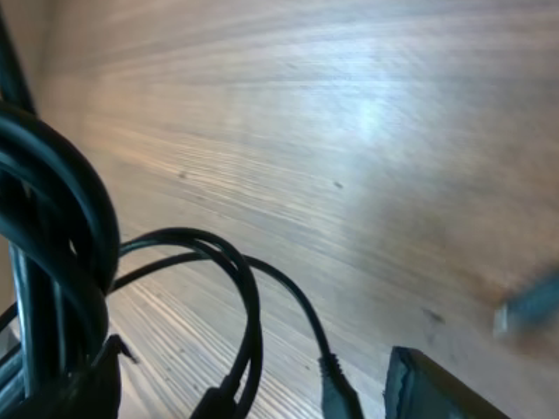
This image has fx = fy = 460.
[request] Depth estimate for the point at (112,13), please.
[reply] about 63.0 cm
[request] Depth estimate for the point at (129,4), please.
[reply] about 59.4 cm
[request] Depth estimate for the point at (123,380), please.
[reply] about 54.6 cm
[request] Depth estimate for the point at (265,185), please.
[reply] about 38.5 cm
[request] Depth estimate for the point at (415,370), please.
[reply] about 8.4 cm
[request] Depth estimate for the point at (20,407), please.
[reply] about 6.4 cm
